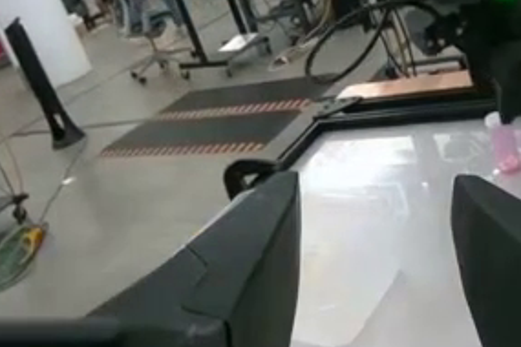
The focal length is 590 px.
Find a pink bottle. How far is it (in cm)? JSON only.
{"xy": [505, 145], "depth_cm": 63.2}
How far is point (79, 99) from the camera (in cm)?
528.9
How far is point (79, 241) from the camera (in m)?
2.76
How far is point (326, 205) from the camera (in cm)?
69.6
